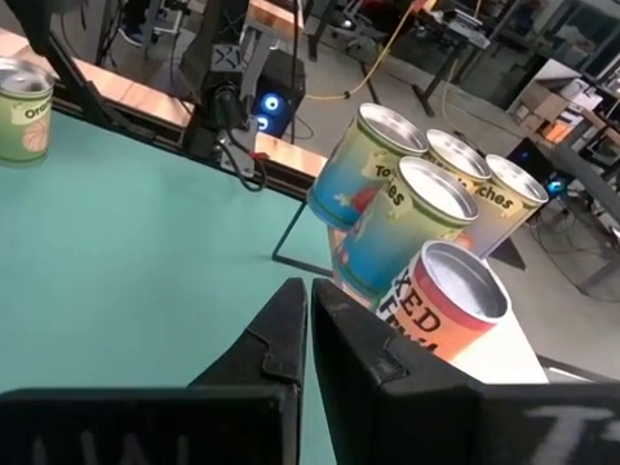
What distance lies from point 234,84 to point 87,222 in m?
0.247

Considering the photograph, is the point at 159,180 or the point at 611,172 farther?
the point at 611,172

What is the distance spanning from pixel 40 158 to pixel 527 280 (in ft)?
9.110

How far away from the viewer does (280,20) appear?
142.8cm

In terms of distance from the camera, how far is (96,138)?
53.9 centimetres

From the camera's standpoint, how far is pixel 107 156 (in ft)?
1.728

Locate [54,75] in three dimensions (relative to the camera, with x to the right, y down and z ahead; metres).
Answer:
(-0.357, -0.220, 0.552)

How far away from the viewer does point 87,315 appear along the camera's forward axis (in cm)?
37.1

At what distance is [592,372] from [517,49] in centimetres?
350.0

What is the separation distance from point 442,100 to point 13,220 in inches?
182.08

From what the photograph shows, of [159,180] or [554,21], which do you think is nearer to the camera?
[159,180]

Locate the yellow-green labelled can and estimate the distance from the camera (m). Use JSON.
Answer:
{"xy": [13, 116], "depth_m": 0.409}

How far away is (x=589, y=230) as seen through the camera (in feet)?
10.776

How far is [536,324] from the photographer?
7.754 ft

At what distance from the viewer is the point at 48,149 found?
48.7 cm

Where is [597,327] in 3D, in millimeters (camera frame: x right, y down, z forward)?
(1724, 572, 2656)

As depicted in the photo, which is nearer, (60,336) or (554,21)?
(60,336)

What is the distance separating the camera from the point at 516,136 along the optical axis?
15.139 feet
